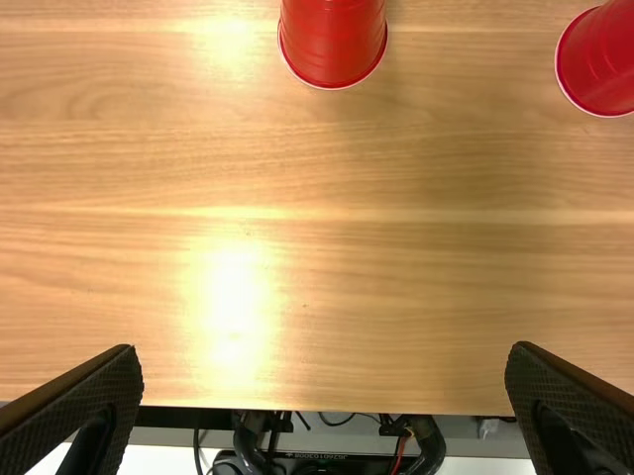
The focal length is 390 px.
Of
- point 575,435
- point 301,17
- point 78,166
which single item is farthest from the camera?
point 78,166

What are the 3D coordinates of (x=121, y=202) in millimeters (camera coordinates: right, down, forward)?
(-177, -30, 343)

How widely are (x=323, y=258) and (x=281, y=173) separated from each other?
0.083m

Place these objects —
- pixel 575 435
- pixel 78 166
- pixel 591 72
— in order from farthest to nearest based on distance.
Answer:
pixel 78 166 → pixel 591 72 → pixel 575 435

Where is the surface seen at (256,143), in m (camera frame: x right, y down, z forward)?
(-0.056, -0.081, 0.340)

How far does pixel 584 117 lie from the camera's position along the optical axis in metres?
0.337

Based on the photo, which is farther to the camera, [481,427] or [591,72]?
[481,427]

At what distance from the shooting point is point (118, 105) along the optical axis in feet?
1.113

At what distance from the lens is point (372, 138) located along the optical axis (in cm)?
33.9

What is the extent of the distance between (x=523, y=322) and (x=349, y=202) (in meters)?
0.189

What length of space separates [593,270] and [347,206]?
0.747 ft

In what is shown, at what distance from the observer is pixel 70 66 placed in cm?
33.8

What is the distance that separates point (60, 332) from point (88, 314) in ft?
0.103

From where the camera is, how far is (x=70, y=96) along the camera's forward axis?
33.9 centimetres

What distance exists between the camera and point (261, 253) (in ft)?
1.129

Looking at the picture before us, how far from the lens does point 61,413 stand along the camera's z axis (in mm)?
61

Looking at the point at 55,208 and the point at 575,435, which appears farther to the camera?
the point at 55,208

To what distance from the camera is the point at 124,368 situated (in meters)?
0.075

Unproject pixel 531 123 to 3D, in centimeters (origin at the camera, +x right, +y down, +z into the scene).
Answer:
(18.5, -9.9, 33.8)

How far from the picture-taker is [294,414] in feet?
1.208

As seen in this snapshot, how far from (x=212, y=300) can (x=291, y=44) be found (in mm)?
225

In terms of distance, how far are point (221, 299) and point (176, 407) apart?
12.1 cm

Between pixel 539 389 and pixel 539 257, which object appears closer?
pixel 539 389
